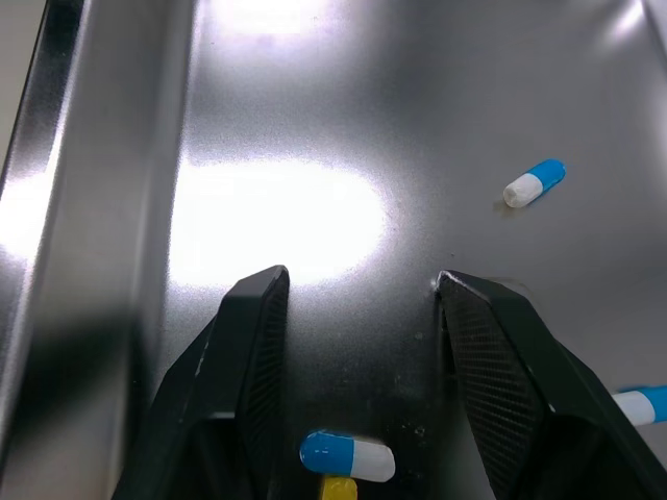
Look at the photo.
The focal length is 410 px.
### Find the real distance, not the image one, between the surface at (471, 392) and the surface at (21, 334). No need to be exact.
About 0.09 metres

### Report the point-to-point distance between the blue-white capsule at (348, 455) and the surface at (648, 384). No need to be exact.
About 0.08 metres

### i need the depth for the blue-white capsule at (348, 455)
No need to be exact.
About 0.09 metres

